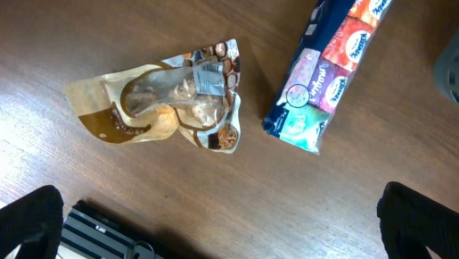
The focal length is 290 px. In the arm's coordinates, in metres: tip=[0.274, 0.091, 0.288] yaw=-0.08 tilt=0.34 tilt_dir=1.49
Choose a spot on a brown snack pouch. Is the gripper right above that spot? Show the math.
Brown snack pouch: pixel (173, 94)
Going straight down, the gripper lands at: (234, 102)
Offset right in the image ≈ -0.075 m
Offset up in the image ≈ 0.009 m
Image right, in the arm's axes = (cos(yaw), sin(yaw)) = (cos(-0.08), sin(-0.08)) = (0.997, -0.080)
Image up, in the arm's axes = (-sin(yaw), cos(yaw)) = (0.080, 0.997)
Move = offset right × image right + offset up × image up = -0.075 × (0.997, -0.080) + 0.009 × (0.080, 0.997) = (-0.074, 0.015) m
Target = tip + move = (0.274, 0.091) + (-0.074, 0.015) = (0.200, 0.106) m
Distance to move = √((-0.074)² + 0.015²) = 0.076 m
Lined up (within 0.02 m)? 0.076 ≥ 0.02, so no
